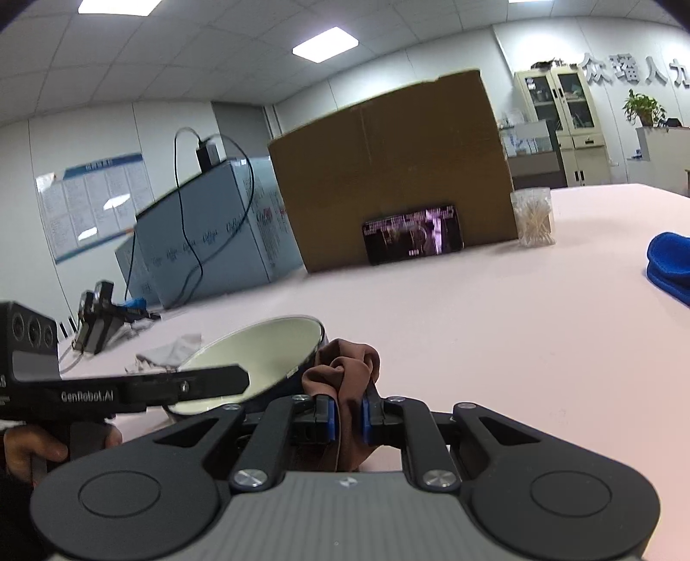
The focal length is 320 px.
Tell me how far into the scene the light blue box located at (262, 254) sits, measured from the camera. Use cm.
Roughly 66.9 cm from the viewpoint.
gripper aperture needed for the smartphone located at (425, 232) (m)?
It's about 0.077 m across.
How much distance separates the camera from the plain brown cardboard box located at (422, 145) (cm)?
It's about 46.6 cm away.
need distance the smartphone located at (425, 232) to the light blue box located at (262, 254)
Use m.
Straight line: 0.348 m.
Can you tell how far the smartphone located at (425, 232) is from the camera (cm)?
Its depth is about 50.7 cm.
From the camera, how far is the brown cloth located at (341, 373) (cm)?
It's about 12.4 cm away.
